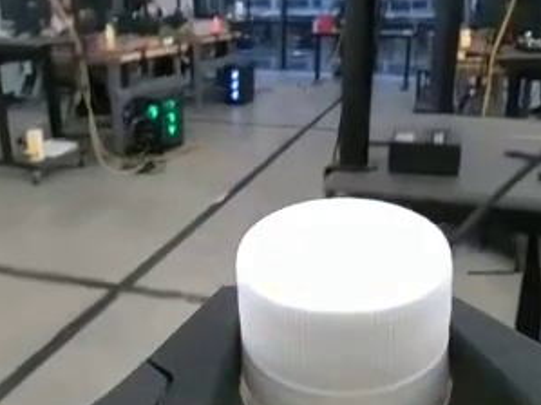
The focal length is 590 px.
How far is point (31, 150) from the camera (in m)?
3.977
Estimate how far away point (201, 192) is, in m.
3.736
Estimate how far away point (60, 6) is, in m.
3.913
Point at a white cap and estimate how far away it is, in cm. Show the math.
Location: (344, 257)
Endpoints: (241, 327), (447, 327)
Size in pixels = 447 - 241 = 206 px
True size ≈ 2.9 cm
Distance from the camera = focal length * true size / size in pixels = 590 * 2.9 / 206 = 8.3 cm
